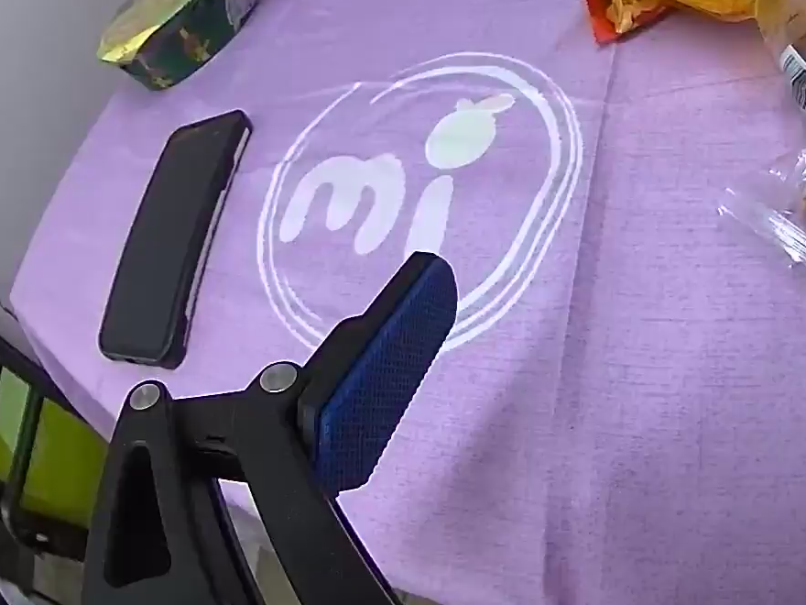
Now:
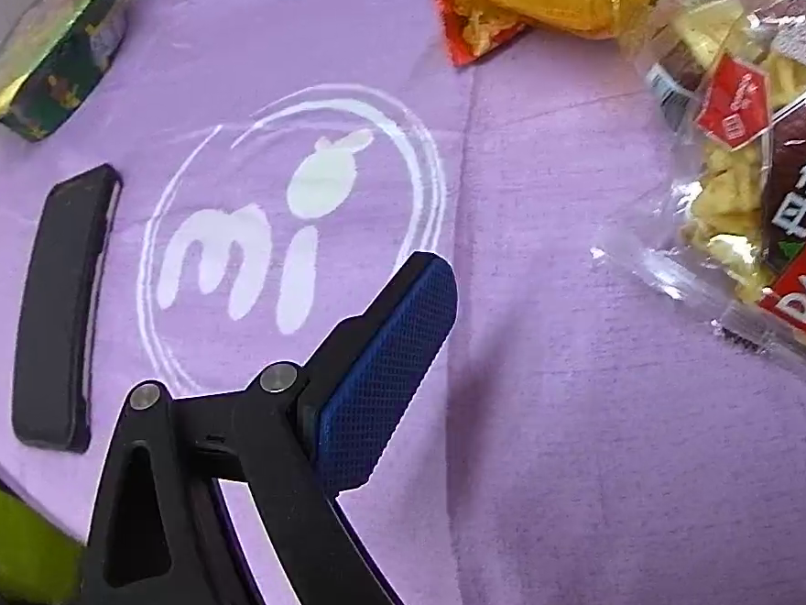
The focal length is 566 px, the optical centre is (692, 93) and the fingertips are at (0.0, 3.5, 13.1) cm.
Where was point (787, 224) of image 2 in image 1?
out of view
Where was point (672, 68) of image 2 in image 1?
[804, 51]
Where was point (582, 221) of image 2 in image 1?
[710, 186]
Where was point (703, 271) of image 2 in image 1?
out of view
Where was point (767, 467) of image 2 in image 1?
out of view
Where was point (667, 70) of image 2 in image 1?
[799, 52]
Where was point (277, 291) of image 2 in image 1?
[406, 231]
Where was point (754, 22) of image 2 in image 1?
out of view
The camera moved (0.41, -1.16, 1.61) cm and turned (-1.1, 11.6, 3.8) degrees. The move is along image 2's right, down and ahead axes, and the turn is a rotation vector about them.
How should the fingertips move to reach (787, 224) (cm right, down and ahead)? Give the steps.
Match in image 1: out of view, so can't triangulate
Depth ≈ 12.8 cm
Right of the camera = (x − centre x) × depth / focal length = (787 − 692) × 12.8 / 566 = 2.1 cm
Down from the camera = (y − centre y) × depth / focal length = (224 − 93) × 12.8 / 566 = 3.0 cm
Offset = (right, down, depth) − fingertips = (2.1, 3.0, 12.8) − (0.0, 3.5, 13.1) = (2.1, -0.5, -0.3) cm
Would the fingertips close on that exact spot? maybe
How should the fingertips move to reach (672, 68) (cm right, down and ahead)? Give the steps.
Match in image 1: (804, 51)
Lens distortion: small
With the camera's turn undone = (804, 51) rotated by (1.1, -11.6, -3.8) degrees = (685, 37)
Shift in y = 37 − 68 = -31 px
Pixels from centre = 37 − 93 = -56 px
Depth = (focal length × move down − pixels from centre × move ahead) / shift = (566 × (-1.16) − (-56) × 1.61) / (-31) = (-656.56 − (-90.16)) / (-31) = -566.4 / (-31) = 18.3 cm
Right of the camera = (x − centre x) × depth / focal length = (672 − 692) × 18.3 / 566 = -0.6 cm
Down from the camera = (y − centre y) × depth / focal length = (68 − 93) × 18.3 / 566 = -0.8 cm
Offset = (right, down, depth) − fingertips = (-0.6, -0.8, 18.3) − (0.0, 3.5, 13.1) = (-0.6, -4.3, 5.2) cm
Would the fingertips close on that exact spot? no
